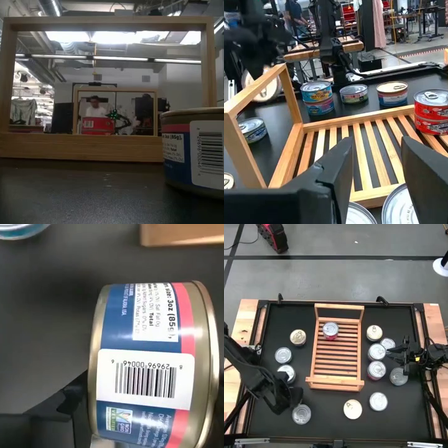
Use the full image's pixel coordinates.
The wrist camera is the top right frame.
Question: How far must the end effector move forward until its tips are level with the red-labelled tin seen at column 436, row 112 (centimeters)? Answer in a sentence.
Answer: Only counting the approach direction, the red-labelled tin seen at column 436, row 112 is forward of the fingertip plane by 25.6 centimeters.

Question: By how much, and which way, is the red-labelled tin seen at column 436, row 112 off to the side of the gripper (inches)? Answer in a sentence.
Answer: Laterally, the red-labelled tin seen at column 436, row 112 lies away from the gripper tips by 5.5 inches to the right.

